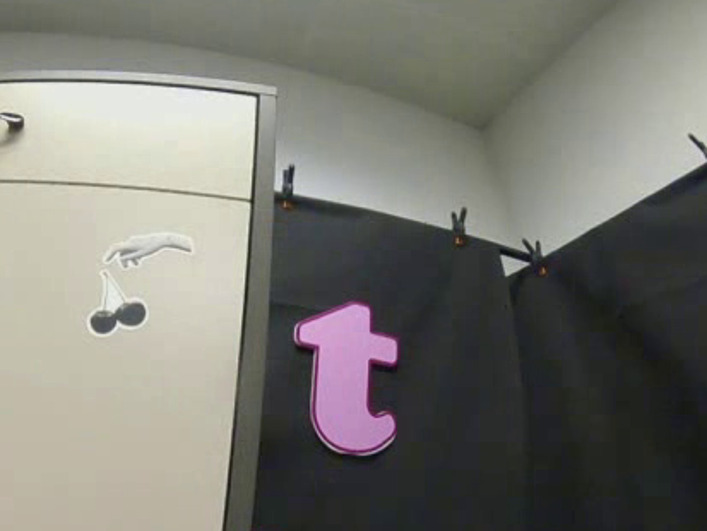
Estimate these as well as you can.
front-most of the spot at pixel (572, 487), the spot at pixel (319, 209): The spot at pixel (572, 487).
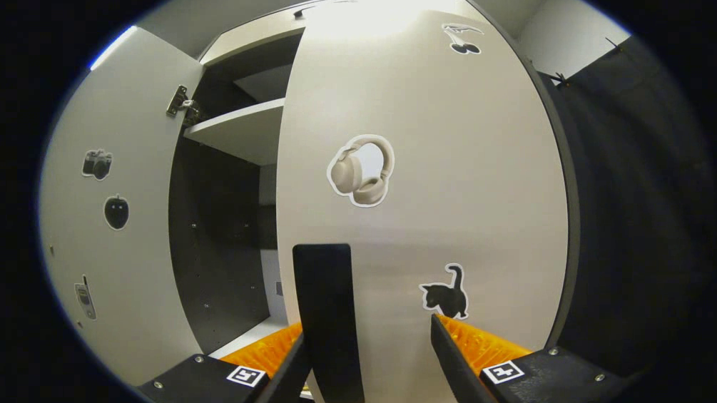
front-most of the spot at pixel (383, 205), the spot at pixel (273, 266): The spot at pixel (383, 205).
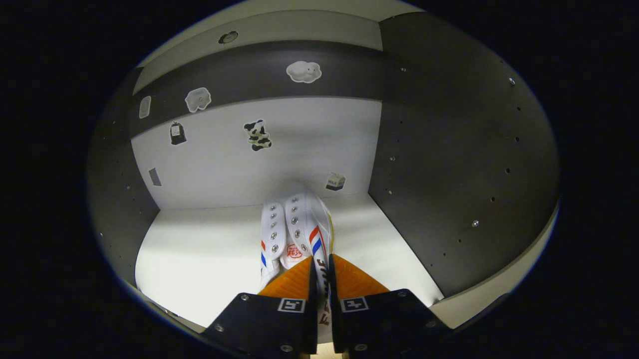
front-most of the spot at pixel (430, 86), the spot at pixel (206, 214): The spot at pixel (430, 86).
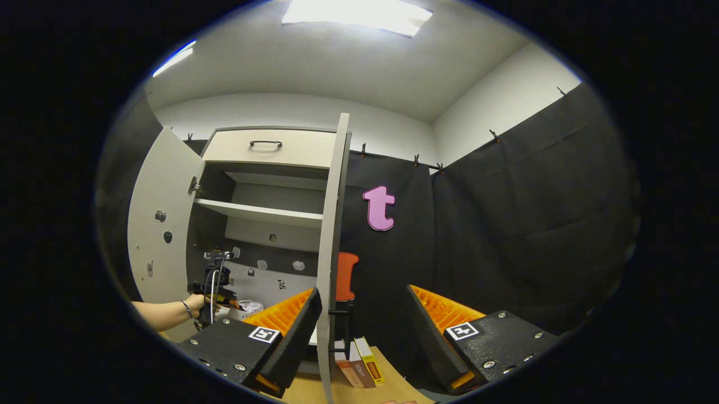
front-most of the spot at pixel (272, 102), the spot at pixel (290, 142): The spot at pixel (290, 142).
